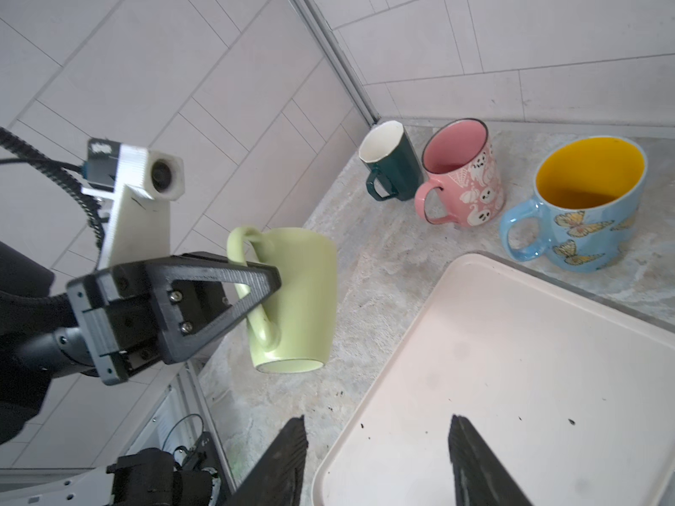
1. If you stood in front of the camera looking at it, would the blue mug at <592, 225> be on your left?
yes
2. Which answer, left or right, is the true side of the gripper where the blue mug at <592, 225> sits in the camera view?
right
3. Which side of the pink mug at <468, 172> is the green mug at <305, 278> not on, left or right?
right
4. Would sliding the pink mug at <468, 172> leftward in the image start closing the horizontal gap to the green mug at <305, 278>?
yes
5. Would the teal mug at <395, 166> need a longer hook than the green mug at <305, 278> to pull it in to the camera?
yes
